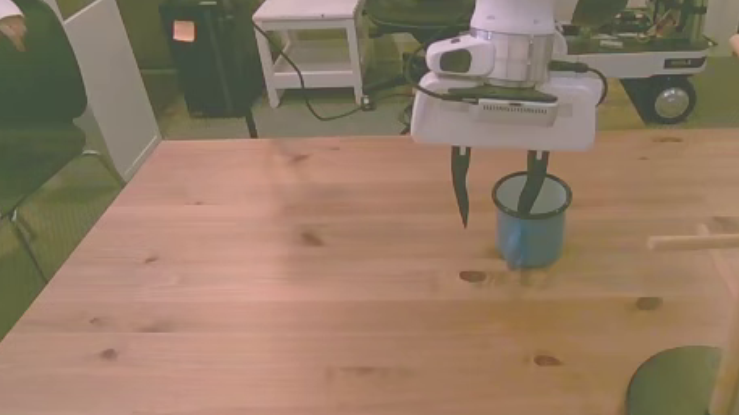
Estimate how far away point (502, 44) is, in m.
0.624
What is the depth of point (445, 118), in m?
0.672
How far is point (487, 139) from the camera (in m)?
0.683
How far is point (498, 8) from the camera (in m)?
0.618
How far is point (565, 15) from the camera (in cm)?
70.5
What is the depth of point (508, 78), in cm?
63.4
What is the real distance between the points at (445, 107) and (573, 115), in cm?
13.6
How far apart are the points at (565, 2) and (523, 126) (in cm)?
14.4
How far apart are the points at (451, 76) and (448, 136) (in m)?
0.067
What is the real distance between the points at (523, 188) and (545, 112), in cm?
9.0
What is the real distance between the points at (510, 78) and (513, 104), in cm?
4.4
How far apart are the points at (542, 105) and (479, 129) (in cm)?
7.1
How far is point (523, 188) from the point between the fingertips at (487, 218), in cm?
5.7
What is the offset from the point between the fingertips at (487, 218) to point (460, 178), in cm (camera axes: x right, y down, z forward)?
-3.3, -4.7, -3.0
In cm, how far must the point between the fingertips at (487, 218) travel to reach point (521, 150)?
9.3
